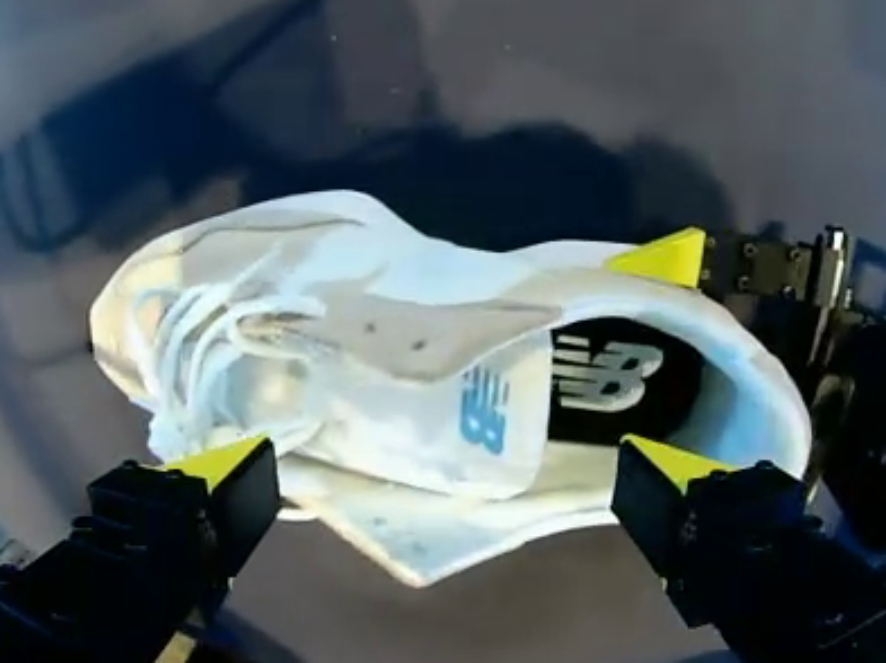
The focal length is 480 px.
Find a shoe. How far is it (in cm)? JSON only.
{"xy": [400, 355], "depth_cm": 10.9}
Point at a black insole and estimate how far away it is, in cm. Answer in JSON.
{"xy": [625, 377], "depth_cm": 17.6}
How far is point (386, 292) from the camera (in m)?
0.134
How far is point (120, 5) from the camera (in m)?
0.207
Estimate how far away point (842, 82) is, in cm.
18.4
